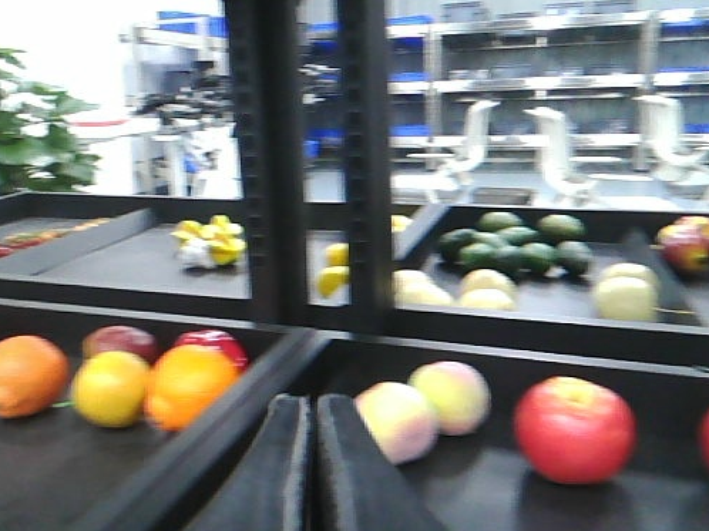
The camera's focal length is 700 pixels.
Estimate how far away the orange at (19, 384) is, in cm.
78.6
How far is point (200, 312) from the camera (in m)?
1.011
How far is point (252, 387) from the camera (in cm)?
70.4
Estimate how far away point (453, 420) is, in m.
0.706
